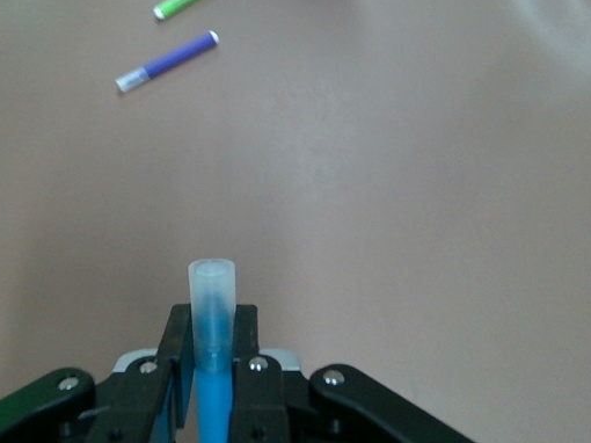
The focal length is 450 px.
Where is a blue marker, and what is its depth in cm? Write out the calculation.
Position in the image: (209, 40)
Edge pixels: (118, 87), (217, 36)
Apparent size = sqrt((217 - 118)^2 + (87 - 36)^2) = 111 px
Physical size ≈ 13.2 cm
Distance from the camera = focal length * physical size / apparent size = 450 * 13.2 / 111 = 53.5 cm
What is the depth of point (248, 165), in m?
0.457
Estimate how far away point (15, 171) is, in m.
0.480
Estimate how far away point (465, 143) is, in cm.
44.8
